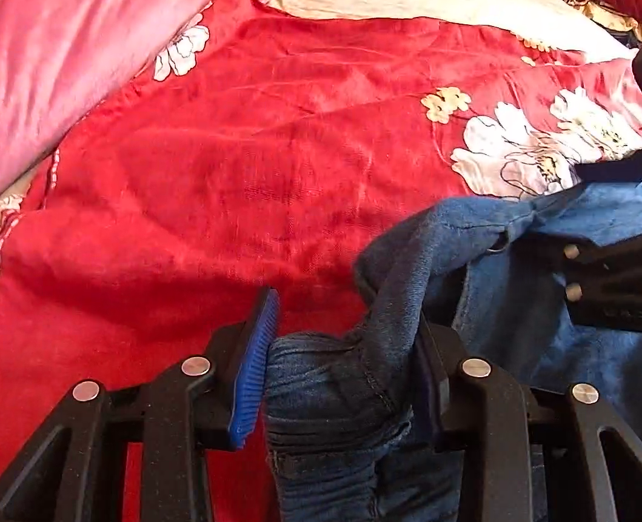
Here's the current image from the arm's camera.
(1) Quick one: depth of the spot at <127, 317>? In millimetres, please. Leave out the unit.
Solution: 175
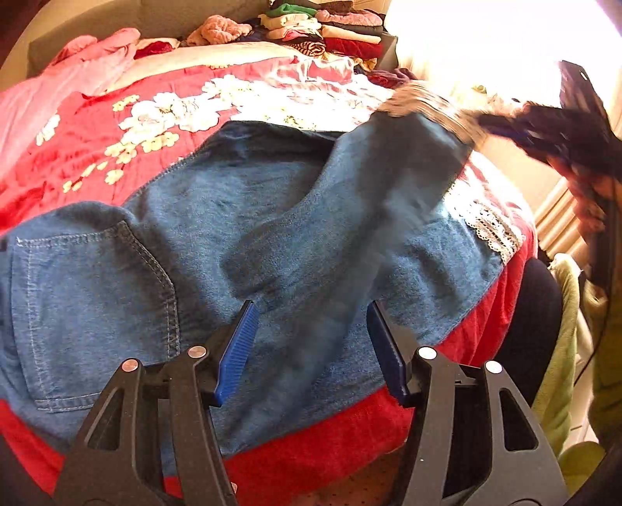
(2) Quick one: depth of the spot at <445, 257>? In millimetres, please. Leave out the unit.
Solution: 180
